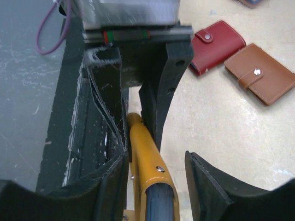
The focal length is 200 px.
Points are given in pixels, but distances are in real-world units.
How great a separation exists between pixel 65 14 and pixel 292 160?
548 mm

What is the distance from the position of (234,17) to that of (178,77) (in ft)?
1.082

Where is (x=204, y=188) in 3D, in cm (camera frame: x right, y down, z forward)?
(2.5, 3.4, 8.5)

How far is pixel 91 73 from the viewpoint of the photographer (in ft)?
0.442

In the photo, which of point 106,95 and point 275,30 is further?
point 275,30

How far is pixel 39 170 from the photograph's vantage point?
33.9 cm

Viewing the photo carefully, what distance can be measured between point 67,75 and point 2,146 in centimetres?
17.2

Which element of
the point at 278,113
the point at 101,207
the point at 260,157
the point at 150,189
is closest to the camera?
the point at 101,207

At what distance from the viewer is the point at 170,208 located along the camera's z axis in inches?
5.01

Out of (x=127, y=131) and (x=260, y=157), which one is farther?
(x=260, y=157)

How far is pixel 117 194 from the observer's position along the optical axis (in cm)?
10.3

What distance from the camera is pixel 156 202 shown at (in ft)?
0.410

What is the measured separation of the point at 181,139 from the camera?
12.68 inches

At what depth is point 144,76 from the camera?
0.190 m

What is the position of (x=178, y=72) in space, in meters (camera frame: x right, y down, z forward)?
(0.024, -0.030, 0.155)

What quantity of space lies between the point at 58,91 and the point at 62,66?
60mm

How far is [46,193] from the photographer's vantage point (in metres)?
0.318
